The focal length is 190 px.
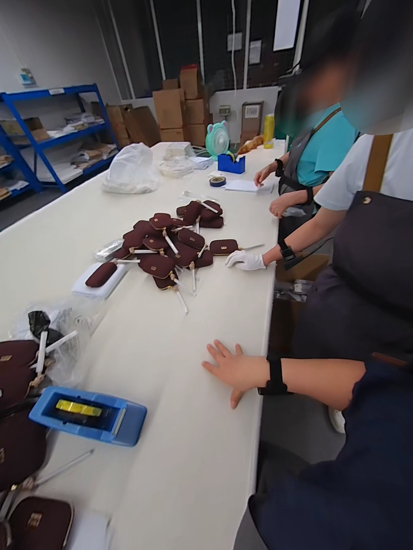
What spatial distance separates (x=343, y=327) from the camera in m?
0.556

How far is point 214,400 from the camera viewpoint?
45.3cm

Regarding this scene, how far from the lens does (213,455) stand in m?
0.393

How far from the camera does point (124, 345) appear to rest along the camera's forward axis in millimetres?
545

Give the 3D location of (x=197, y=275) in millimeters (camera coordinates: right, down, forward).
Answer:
(-35, 2, 714)

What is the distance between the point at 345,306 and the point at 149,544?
2.132 feet

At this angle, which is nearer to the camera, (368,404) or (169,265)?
(368,404)

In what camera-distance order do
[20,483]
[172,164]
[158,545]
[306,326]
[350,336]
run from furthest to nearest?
[172,164], [306,326], [350,336], [20,483], [158,545]

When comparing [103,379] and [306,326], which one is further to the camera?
[306,326]

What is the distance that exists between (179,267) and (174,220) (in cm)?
28.6

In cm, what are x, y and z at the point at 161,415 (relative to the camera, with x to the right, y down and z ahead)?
(-10.6, 32.8, 43.8)

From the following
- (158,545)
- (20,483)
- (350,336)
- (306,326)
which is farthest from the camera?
(306,326)

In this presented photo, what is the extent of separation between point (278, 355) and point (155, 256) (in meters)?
0.803

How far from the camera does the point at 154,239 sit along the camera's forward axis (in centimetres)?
76.9

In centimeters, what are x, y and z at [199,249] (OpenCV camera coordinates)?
(-2.8, -10.5, 76.3)

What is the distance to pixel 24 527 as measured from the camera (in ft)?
0.985

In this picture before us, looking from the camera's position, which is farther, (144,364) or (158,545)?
(144,364)

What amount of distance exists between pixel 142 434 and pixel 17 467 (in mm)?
236

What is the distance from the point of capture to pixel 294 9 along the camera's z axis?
4.251 ft

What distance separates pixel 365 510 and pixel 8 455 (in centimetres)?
59.3

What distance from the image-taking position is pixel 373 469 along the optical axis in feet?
0.790

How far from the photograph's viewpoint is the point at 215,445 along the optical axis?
0.403 metres

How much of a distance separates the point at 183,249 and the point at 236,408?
52.8cm
